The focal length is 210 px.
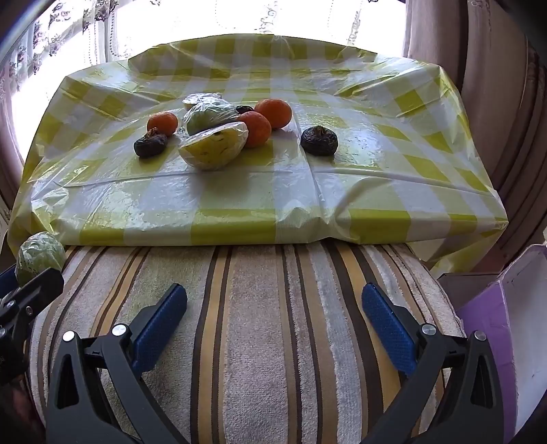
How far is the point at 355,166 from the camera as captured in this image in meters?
0.19

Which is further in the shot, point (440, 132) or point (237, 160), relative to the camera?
point (440, 132)

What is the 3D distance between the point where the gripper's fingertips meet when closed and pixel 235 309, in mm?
35

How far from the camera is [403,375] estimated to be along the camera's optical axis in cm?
7.1

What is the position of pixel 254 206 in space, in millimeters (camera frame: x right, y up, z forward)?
(-14, 14, 147)

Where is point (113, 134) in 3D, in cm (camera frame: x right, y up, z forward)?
(-30.0, 17.2, 27.6)

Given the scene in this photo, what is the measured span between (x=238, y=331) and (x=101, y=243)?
13.3cm

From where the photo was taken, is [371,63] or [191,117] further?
[371,63]

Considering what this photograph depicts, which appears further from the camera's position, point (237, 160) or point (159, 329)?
point (237, 160)

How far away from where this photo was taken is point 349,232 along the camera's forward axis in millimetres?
146

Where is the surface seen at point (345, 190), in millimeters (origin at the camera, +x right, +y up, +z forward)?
(57, 29, 162)

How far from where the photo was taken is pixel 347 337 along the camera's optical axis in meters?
0.09

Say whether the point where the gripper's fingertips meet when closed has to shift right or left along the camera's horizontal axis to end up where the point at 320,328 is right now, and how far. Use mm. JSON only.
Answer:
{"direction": "right", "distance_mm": 21}

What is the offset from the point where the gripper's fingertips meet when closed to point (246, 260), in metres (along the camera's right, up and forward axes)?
(-0.019, 0.015, 0.001)

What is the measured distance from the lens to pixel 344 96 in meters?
0.42

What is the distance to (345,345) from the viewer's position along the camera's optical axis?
0.283 ft

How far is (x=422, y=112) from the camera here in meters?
0.31

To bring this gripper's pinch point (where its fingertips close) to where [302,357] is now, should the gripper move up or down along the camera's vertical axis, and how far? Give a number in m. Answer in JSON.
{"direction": "down", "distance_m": 0.023}

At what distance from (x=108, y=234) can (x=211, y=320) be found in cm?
11.1

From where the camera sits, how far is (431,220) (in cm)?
14.9

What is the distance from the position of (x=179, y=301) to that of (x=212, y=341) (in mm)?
27

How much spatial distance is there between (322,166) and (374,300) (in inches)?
5.17

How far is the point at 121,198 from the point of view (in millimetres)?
152

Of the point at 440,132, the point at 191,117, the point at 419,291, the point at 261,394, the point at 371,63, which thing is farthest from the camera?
the point at 371,63

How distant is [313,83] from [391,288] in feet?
1.76

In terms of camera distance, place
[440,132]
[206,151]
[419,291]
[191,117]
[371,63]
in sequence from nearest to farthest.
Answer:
[419,291] → [206,151] → [191,117] → [440,132] → [371,63]
